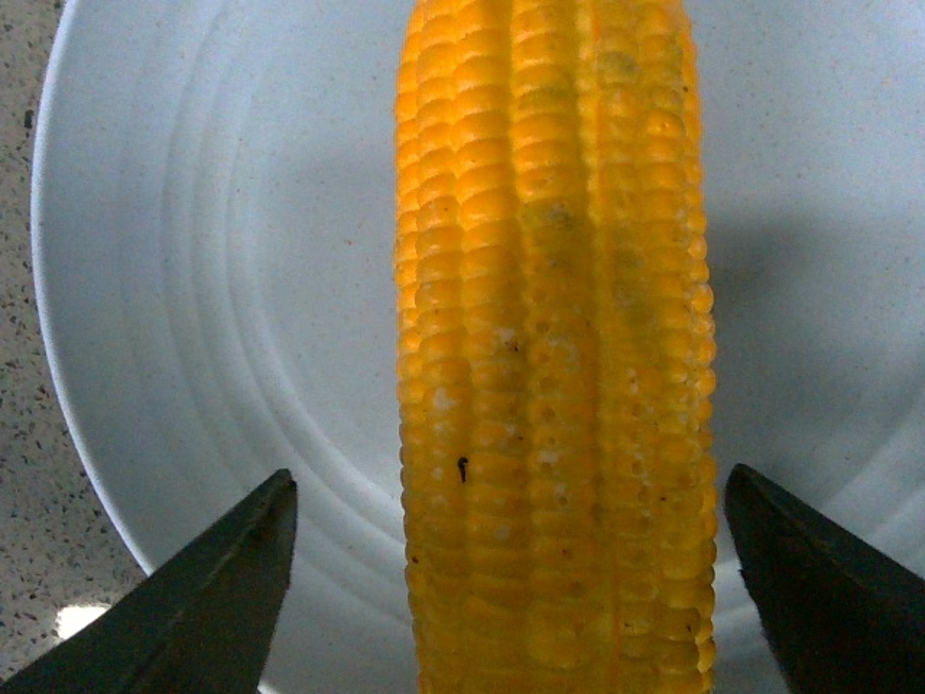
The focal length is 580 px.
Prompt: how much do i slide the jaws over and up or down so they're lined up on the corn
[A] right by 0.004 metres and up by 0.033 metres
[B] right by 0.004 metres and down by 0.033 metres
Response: A

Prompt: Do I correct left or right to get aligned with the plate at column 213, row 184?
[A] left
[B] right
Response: A

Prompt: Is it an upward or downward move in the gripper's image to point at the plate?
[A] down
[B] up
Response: B

